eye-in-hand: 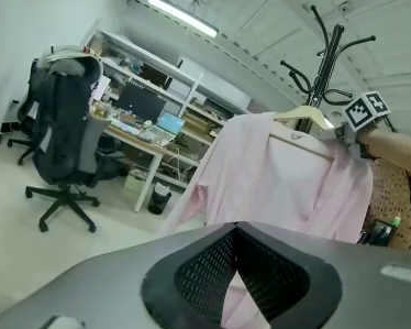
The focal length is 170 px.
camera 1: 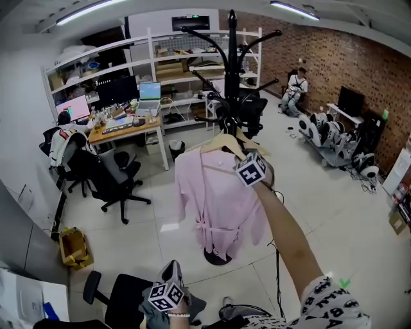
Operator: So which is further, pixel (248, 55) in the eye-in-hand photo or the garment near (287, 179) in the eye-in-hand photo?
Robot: Pixel (248, 55) in the eye-in-hand photo
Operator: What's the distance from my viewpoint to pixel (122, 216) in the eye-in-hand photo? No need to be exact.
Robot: 1.6 m
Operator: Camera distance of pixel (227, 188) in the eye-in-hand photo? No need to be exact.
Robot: 0.5 m
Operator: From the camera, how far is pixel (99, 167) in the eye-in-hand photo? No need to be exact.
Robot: 1.1 m
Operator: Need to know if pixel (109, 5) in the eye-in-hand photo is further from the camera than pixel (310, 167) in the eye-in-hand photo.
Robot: Yes
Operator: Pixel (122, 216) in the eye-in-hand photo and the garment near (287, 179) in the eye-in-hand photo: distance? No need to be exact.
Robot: 1.7 m
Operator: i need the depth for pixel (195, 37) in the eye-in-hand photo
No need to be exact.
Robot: 2.8 m
